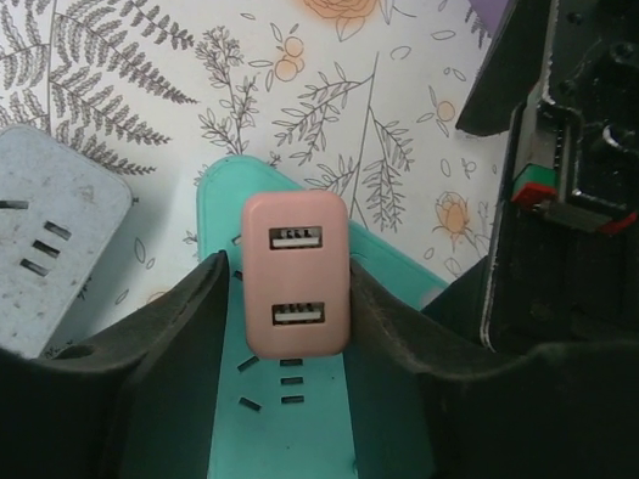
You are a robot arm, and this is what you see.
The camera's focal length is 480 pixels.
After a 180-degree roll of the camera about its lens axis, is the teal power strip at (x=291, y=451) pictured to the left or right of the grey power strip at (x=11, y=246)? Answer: Left
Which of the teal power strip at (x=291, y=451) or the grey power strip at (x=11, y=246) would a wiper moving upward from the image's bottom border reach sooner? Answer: The teal power strip
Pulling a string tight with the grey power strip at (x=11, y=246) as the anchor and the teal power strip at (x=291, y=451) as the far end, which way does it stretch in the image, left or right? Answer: Right
